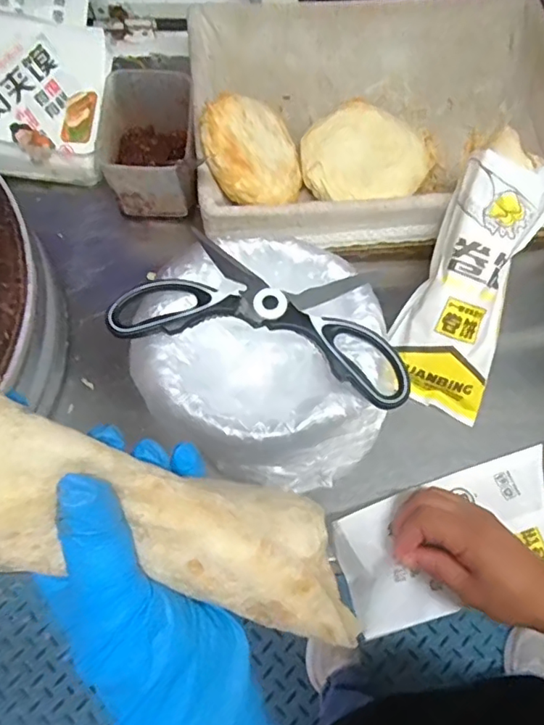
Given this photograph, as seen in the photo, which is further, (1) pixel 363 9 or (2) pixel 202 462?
(1) pixel 363 9

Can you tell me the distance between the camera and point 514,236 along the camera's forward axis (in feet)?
1.37

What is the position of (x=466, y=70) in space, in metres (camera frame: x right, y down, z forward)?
(0.200, -0.301, 0.562)

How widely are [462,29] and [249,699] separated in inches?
24.12

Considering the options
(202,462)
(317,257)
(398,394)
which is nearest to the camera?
(202,462)

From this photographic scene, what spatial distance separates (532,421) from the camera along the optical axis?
0.45m

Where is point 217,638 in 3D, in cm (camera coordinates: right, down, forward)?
(-2.4, 12.3, 24.2)

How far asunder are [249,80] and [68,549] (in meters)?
0.51

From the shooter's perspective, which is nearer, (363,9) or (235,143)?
(235,143)

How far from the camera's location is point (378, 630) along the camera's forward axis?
393mm

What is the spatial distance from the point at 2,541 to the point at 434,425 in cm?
34.8

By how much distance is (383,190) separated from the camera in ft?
1.59

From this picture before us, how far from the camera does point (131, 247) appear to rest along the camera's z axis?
20.61 inches

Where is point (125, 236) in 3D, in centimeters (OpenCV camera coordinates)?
(-14.1, -12.1, 52.5)

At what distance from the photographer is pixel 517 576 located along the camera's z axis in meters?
0.35

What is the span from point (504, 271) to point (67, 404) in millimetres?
377

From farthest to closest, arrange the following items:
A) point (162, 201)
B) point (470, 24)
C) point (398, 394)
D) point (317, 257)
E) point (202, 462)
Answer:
point (470, 24)
point (162, 201)
point (317, 257)
point (398, 394)
point (202, 462)

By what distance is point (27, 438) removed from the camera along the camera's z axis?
0.21m

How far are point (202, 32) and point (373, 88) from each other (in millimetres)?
183

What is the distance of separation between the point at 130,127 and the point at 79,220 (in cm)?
10.2

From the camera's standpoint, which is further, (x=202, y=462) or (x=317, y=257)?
(x=317, y=257)

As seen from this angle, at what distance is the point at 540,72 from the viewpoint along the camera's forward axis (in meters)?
0.52

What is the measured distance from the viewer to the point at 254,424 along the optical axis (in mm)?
363
